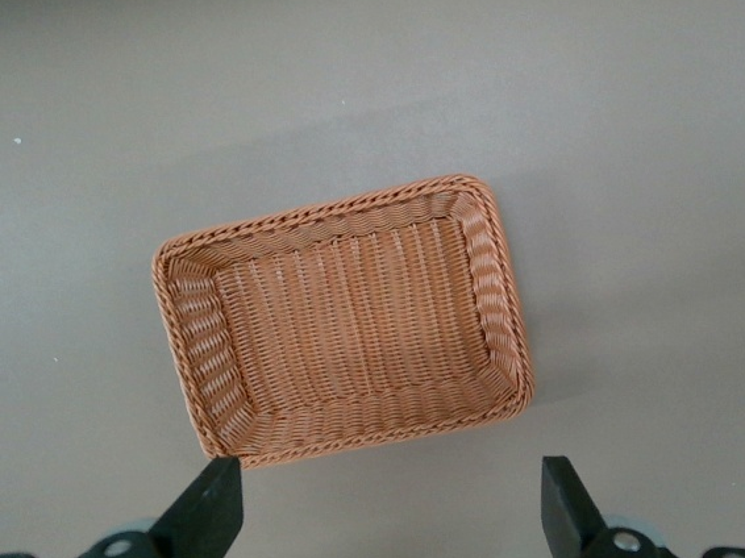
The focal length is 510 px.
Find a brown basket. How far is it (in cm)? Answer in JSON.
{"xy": [349, 323], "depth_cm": 55.0}
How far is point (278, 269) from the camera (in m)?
0.546
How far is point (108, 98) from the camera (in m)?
0.540
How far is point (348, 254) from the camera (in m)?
0.543
